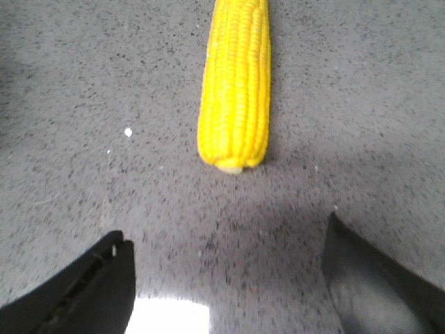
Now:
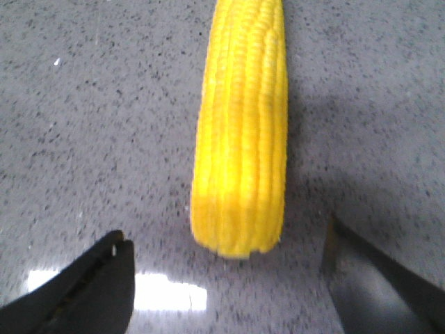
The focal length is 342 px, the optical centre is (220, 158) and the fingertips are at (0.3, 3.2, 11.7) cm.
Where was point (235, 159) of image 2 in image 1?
[231, 93]
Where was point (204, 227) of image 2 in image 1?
[208, 143]
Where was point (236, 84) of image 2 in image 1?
[231, 43]
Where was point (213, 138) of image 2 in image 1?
[215, 81]
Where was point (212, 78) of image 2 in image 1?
[214, 42]
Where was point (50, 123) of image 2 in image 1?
[89, 84]
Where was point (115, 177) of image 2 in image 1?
[139, 123]
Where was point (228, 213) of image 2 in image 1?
[226, 130]
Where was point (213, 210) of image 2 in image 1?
[215, 129]
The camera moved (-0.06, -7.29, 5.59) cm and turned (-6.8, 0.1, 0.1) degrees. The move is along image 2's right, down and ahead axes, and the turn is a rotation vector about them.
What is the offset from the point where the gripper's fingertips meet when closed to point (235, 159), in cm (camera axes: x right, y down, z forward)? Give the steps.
In image 1: (231, 93)
Lens distortion: small
Without the rotation = (231, 93) rotated by (6.8, -0.1, -0.1) degrees = (231, 50)
Disparity in y = 50 - 159 = -109 px
Pixels from centre = 50 - 158 = -108 px
Depth = (focal length * move down - pixels from centre * move ahead) / disparity = (342 * (-7.29) - (-108) * 5.59) / (-109) = (-2493.18 - (-603.72)) / (-109) = -1889.46 / (-109) = 17.3 cm
Right of the camera = (x - centre x) * depth / focal length = (235 - 220) * 17.3 / 342 = 0.8 cm
Down from the camera = (y - centre y) * depth / focal length = (159 - 158) * 17.3 / 342 = 0.1 cm
Offset = (right, down, depth) - fingertips = (0.8, 0.1, 17.3) - (0.3, 3.2, 11.7) = (0.5, -3.1, 5.6) cm
Between the fingers? no
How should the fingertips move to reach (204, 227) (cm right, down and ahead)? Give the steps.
In image 1: (208, 143)
Lens distortion: small
Without the rotation = (208, 143) rotated by (6.8, -0.1, -0.1) degrees = (207, 102)
Disparity in y = 102 - 227 = -125 px
Pixels from centre = 102 - 158 = -56 px
Depth = (focal length * move down - pixels from centre * move ahead) / disparity = (342 * (-7.29) - (-56) * 5.59) / (-125) = (-2493.18 - (-313.04)) / (-125) = -2180.14 / (-125) = 17.4 cm
Right of the camera = (x - centre x) * depth / focal length = (204 - 220) * 17.4 / 342 = -0.8 cm
Down from the camera = (y - centre y) * depth / focal length = (227 - 158) * 17.4 / 342 = 3.5 cm
Offset = (right, down, depth) - fingertips = (-0.8, 3.5, 17.4) - (0.3, 3.2, 11.7) = (-1.1, 0.3, 5.7) cm
Between the fingers? no
